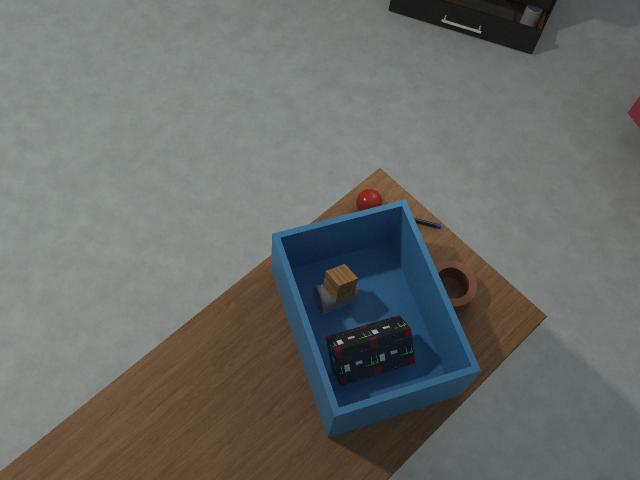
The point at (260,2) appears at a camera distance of 307 cm.
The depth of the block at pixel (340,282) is 157 cm.
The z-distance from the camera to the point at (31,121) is 272 cm.
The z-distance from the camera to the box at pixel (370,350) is 153 cm.
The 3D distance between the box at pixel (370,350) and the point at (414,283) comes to 21 cm.
